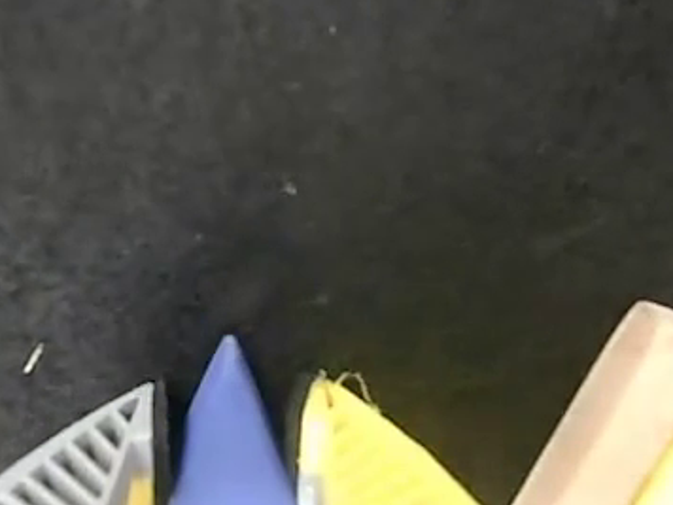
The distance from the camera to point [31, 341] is 0.117 metres.
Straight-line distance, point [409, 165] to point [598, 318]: 0.036 metres.
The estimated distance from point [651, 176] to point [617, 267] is 0.013 metres.
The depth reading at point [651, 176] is 0.122 metres.
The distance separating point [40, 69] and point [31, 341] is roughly 0.038 metres.
